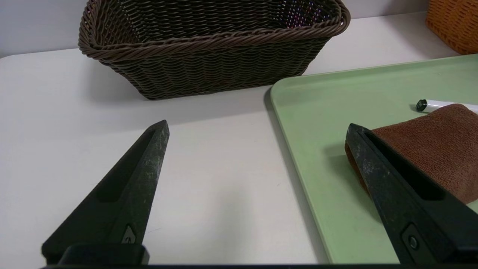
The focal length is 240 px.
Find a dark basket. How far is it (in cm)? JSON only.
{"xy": [209, 41], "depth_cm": 24.0}
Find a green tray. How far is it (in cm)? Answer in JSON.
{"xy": [328, 86], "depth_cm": 33.9}
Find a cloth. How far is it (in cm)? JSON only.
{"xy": [433, 150], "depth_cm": 20.2}
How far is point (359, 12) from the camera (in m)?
0.46
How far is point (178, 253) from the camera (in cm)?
21.3
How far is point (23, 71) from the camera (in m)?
0.38
